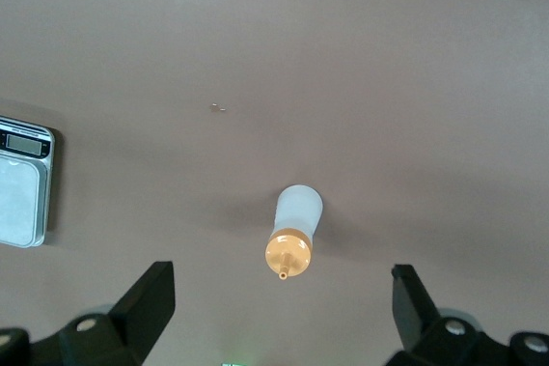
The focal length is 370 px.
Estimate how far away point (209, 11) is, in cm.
53.8
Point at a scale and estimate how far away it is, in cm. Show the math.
Location: (26, 144)
Opposite edges: (27, 123), (27, 246)
Size in the image = 246 − 123 = 123 px
Physical size ≈ 19.8 cm
Depth = focal length × physical size ÷ size in the image = 370 × 19.8 ÷ 123 = 59.6 cm
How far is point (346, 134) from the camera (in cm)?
56.1
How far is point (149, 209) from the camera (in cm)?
60.5
